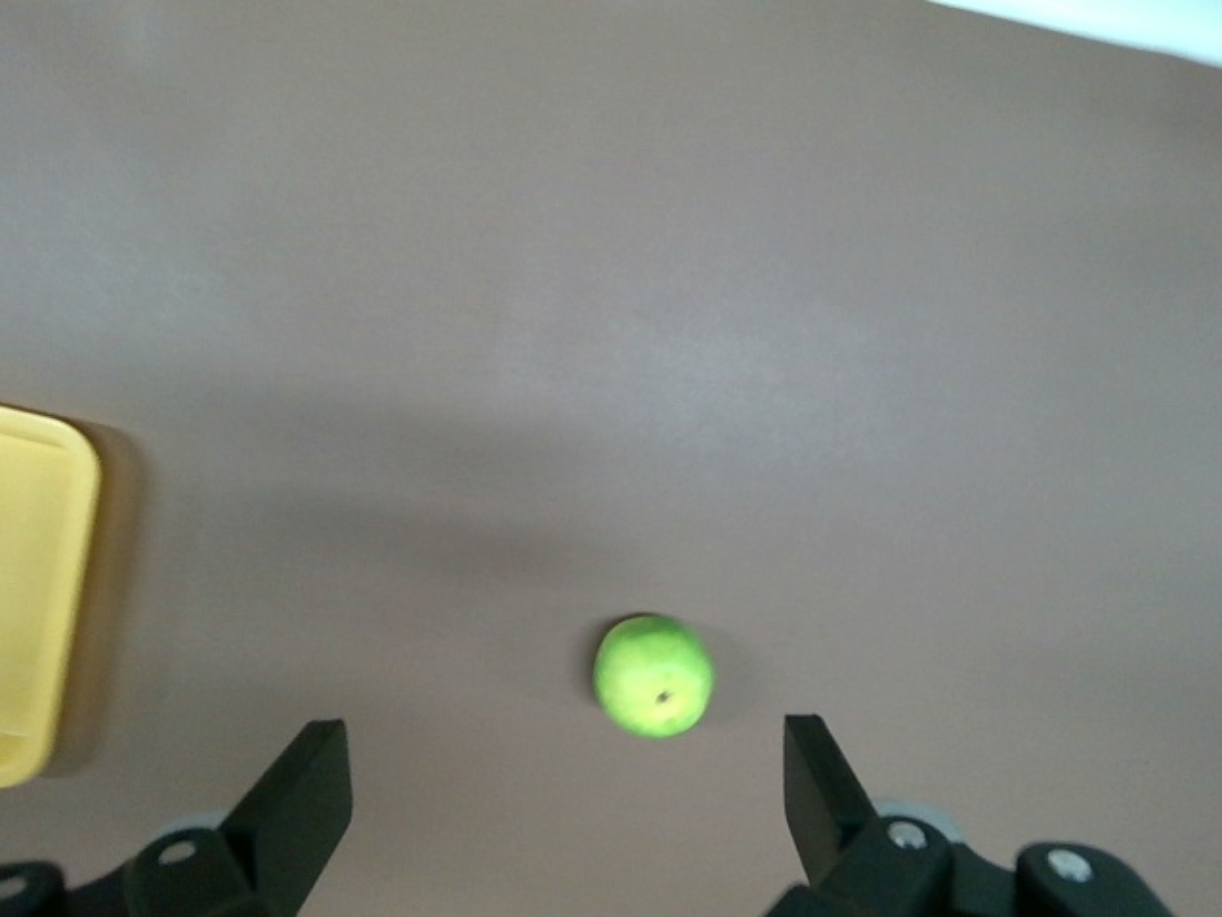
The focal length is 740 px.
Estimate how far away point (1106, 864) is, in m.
0.094
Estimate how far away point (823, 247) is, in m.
0.511
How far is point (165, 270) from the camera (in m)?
0.510
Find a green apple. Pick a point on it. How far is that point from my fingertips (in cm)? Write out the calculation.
Where the fingertips would meet: pixel (567, 730), depth: about 16.4 cm
Green apple: pixel (657, 675), depth: about 46.9 cm
Ahead = object depth - fingertip depth = 46.9 - 16.4 = 30.5 cm
Right of the fingertips: about 3.7 cm
Down from the fingertips: about 7.6 cm
Total distance = sqrt(ahead^2 + right^2 + down^2) = sqrt(30.5^2 + 3.7^2 + 7.6^2) = 31.6 cm
